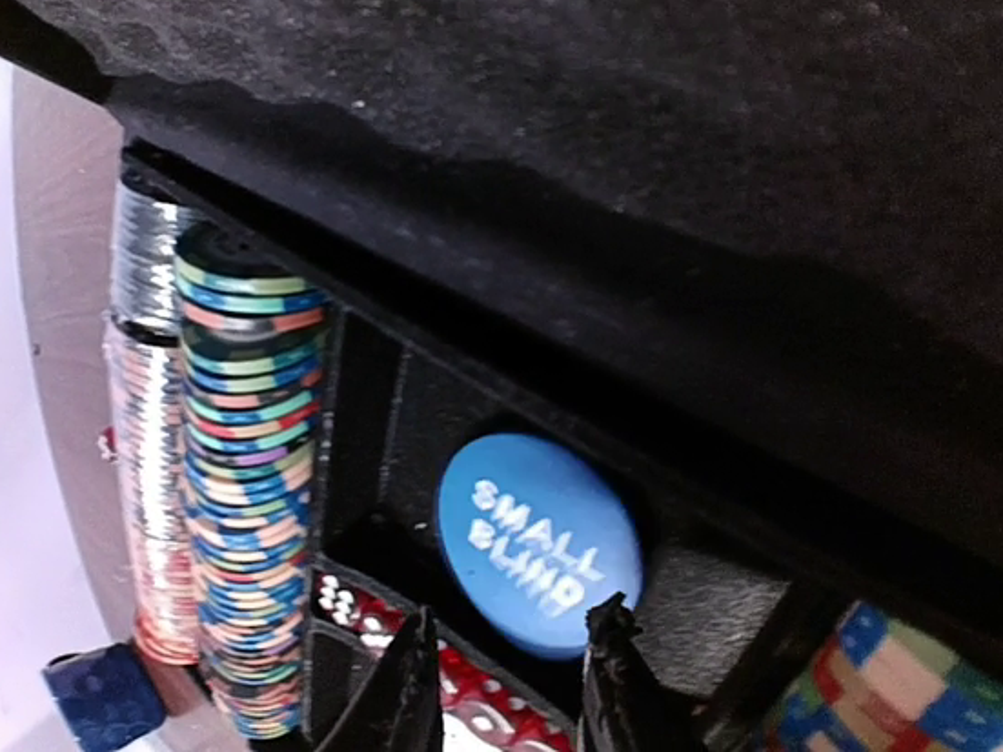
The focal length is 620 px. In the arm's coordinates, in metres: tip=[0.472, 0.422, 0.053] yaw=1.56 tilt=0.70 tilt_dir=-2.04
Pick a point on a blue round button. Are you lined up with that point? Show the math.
Blue round button: at (539, 543)
Where the gripper would land if it went straight down: (579, 582)
Offset right in the image: about -0.009 m
Offset up in the image: about 0.006 m
Image right, in the arm's axes = (cos(yaw), sin(yaw)) = (cos(1.56), sin(1.56)) = (0.011, 1.000)
Image up, in the arm's axes = (-sin(yaw), cos(yaw)) = (-1.000, 0.011)
Move = offset right * image right + offset up * image up = -0.009 * (0.011, 1.000) + 0.006 * (-1.000, 0.011) = (-0.006, -0.009) m
Goal = tip + move = (0.472, 0.422) + (-0.006, -0.009) = (0.466, 0.413) m
Distance to move = sqrt((-0.006)^2 + (-0.009)^2) = 0.011 m
Lined up (within 0.02 m)? 0.011 < 0.02, so yes
